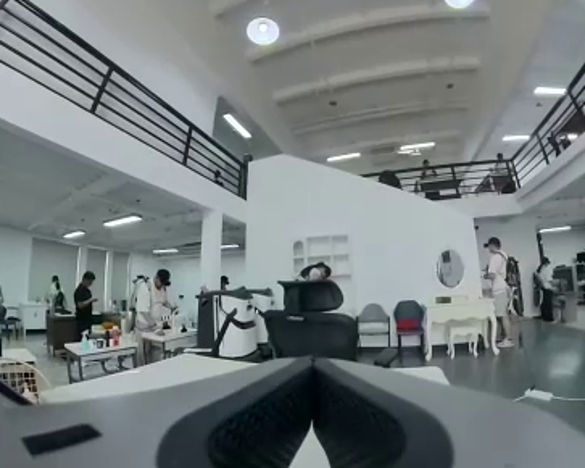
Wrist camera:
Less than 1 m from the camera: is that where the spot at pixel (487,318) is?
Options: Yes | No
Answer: No
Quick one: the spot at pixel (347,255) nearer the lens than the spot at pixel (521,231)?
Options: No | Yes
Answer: Yes
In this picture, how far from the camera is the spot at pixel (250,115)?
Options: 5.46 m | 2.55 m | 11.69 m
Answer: 5.46 m
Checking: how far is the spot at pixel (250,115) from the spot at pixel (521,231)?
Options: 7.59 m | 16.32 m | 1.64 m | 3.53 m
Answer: 7.59 m
